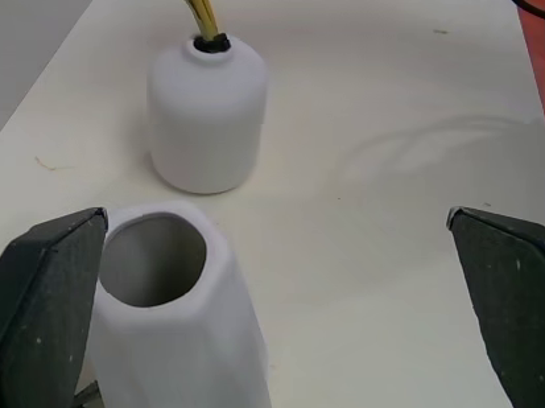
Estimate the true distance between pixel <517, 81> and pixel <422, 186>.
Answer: 143 millimetres
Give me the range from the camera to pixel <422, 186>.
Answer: 341 millimetres
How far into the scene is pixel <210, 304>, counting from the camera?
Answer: 137 millimetres
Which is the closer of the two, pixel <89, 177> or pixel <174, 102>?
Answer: pixel <174, 102>
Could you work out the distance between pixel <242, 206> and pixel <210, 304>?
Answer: 191 millimetres
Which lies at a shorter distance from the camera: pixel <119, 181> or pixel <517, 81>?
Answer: pixel <119, 181>
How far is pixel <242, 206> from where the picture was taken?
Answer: 327 millimetres
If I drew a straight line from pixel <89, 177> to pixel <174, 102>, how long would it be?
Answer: 101 millimetres
